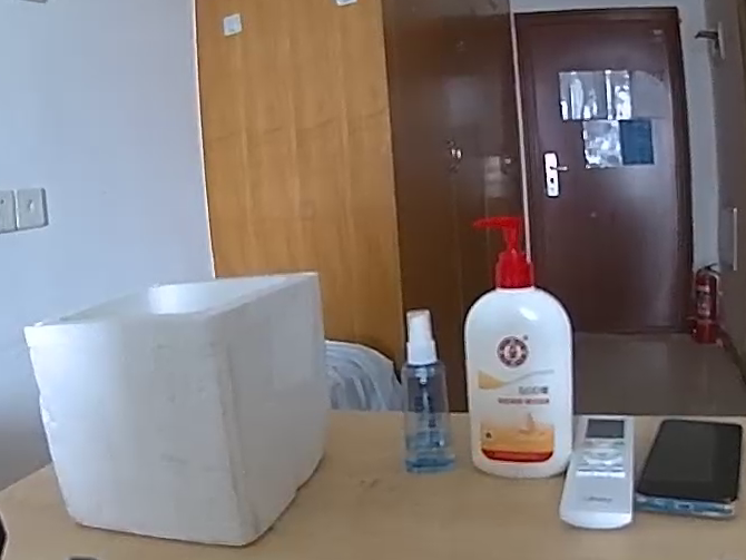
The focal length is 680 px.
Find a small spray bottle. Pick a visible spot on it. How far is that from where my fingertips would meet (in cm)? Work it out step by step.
Where the fingertips would meet: at (408, 558), depth ≈ 12.9 cm
Small spray bottle: at (423, 377), depth ≈ 54.0 cm
Forward = object depth - fingertip depth = 54.0 - 12.9 = 41.1 cm
Right of the fingertips ≈ 1.5 cm
Down from the fingertips ≈ -3.0 cm
Distance = sqrt(forward^2 + right^2 + down^2) = sqrt(41.1^2 + 1.5^2 + (-3.0)^2) = 41.2 cm
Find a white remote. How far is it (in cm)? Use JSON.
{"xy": [602, 463], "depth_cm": 48.8}
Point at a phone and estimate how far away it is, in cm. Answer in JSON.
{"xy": [689, 473], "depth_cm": 47.2}
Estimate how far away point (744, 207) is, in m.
2.991
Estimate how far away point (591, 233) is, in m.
4.068
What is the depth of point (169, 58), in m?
1.724
